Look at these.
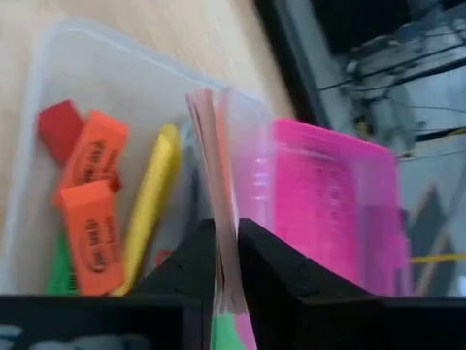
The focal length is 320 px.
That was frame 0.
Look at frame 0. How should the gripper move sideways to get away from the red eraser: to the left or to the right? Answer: right
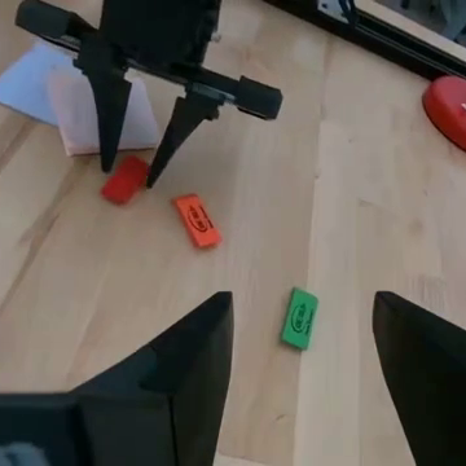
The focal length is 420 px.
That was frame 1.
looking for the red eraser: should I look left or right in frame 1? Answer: left
